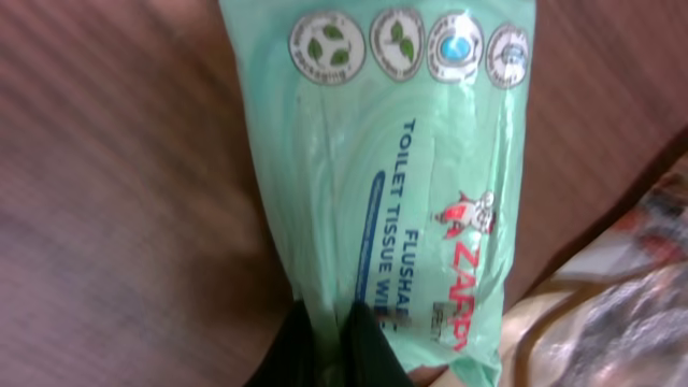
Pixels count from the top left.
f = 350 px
**Q: distance between the point at [589, 284] and the point at [171, 55]? I need it in mm. Format: JSON**
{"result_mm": 157}

**camera to the point at [171, 55] distance pls
I need it in mm. Format: JSON**
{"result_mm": 86}

**The point at [458, 36] or the point at [530, 334]: which one is nearer the camera? Format: JSON**
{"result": "point at [458, 36]"}

**need distance the point at [458, 36] to the point at [663, 323]
I need it in mm. Format: JSON**
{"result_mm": 124}

**How far away does the point at [67, 260] sit from the point where this was shot? I need it in mm. Format: JSON**
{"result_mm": 89}

**Compare the depth of the point at [91, 91] and the point at [663, 323]. Which is farther? Format: JSON**
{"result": "point at [663, 323]"}

